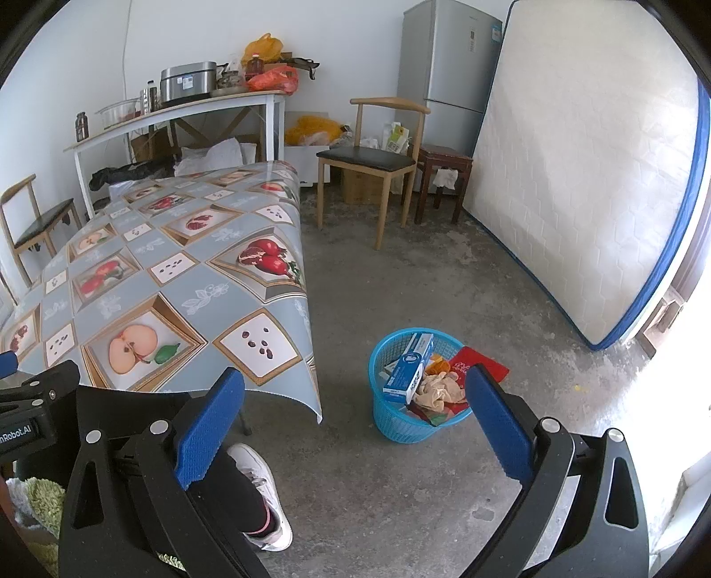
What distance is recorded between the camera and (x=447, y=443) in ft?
2.002

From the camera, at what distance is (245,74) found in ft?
3.196

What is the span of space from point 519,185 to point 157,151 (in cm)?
242.2

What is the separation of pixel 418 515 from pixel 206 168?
1.826m

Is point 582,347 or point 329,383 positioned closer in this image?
point 329,383

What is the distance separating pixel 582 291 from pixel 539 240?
0.366 metres

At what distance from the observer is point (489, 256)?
1.369 meters

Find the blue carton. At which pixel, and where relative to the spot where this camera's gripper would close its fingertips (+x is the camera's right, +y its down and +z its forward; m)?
[409,369], offset (0.109, 0.109, 0.383)

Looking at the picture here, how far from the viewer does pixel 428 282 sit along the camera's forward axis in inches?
44.63

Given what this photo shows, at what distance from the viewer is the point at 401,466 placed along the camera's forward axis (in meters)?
0.565

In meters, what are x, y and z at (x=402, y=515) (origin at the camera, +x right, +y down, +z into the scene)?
(0.113, 0.505, 0.468)

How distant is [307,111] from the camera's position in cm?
190.9

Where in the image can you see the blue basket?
(391, 422)

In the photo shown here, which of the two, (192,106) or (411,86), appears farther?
(411,86)

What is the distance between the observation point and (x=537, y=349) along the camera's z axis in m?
0.868

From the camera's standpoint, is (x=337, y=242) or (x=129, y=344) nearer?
(x=129, y=344)

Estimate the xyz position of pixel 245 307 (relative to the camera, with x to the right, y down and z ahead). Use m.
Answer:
(-0.110, 0.013, 0.264)

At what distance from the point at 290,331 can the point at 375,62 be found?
2.439 metres

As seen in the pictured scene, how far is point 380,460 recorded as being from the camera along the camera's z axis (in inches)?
22.73
